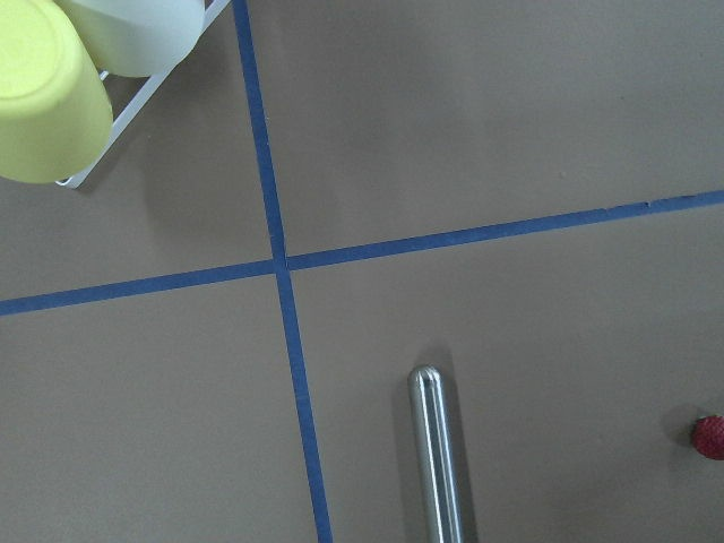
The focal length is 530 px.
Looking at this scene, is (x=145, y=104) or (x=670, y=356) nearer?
(x=145, y=104)

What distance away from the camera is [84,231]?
35.3 cm

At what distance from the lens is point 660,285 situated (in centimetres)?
38.0

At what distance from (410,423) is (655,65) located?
0.311m

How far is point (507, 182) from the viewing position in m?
0.371

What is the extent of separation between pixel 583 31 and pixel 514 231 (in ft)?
0.497

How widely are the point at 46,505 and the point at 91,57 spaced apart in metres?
0.291

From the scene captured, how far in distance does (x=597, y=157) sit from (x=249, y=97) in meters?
0.248

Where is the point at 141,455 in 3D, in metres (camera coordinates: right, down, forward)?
(-0.150, 0.123, 0.357)

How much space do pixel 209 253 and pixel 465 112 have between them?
203mm

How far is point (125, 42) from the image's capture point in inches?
9.90

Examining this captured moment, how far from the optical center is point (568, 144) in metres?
0.374

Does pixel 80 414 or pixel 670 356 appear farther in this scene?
pixel 670 356

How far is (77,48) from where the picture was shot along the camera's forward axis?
21.7 centimetres

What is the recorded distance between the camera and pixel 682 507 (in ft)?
1.256

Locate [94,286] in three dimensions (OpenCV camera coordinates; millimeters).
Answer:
(-180, 8, 353)

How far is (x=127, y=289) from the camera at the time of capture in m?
0.355

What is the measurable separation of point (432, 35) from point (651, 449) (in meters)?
0.335

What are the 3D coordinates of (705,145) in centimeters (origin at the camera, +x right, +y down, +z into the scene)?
(24.9, -9.4, 38.1)

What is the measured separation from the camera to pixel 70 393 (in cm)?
35.3
